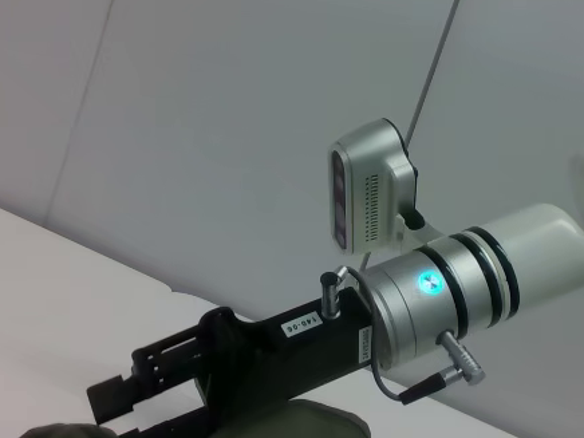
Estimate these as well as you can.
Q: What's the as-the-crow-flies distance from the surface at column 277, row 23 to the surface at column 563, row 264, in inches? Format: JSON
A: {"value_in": 19.6}
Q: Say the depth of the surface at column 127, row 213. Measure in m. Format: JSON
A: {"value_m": 0.952}
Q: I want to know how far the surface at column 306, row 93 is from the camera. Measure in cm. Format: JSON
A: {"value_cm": 87.3}
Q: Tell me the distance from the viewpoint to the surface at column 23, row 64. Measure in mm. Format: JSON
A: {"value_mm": 991}
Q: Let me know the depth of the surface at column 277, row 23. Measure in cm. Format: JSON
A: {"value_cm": 88.1}
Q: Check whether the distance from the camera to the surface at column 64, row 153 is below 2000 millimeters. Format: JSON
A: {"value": true}
